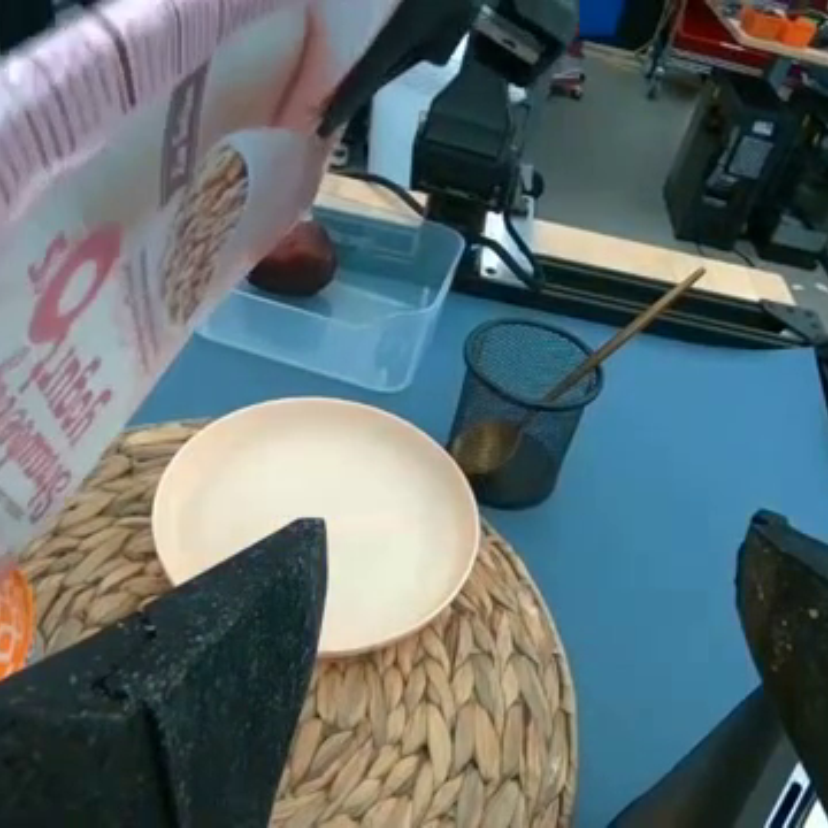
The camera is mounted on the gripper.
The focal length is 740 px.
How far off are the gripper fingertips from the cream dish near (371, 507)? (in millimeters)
354

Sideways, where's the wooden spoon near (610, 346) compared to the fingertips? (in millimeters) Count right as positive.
+85

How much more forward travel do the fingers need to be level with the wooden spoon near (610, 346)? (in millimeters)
348

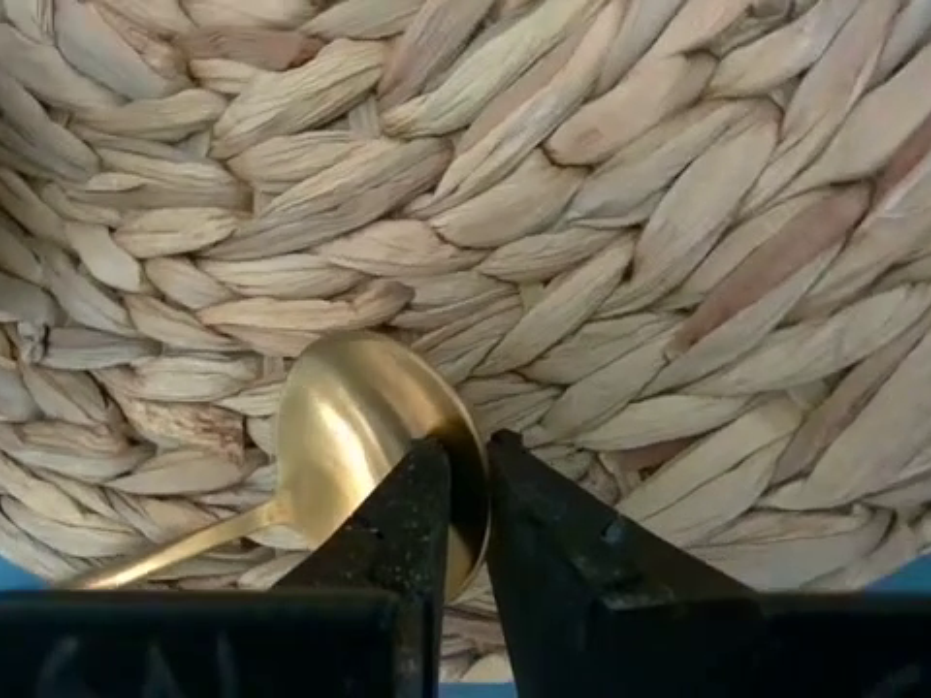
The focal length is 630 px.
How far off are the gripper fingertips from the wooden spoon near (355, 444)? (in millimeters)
18

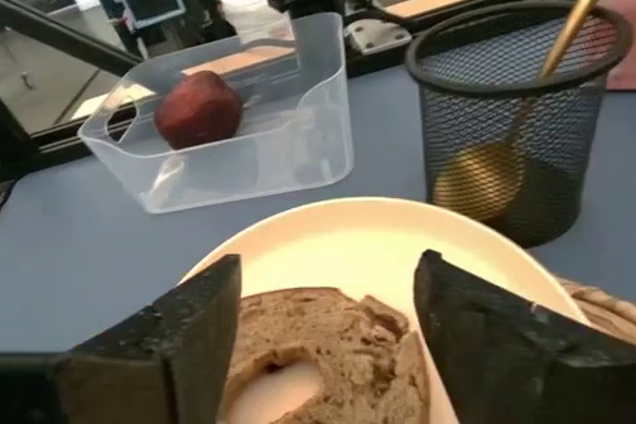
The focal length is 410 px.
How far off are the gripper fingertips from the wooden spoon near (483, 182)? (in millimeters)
121

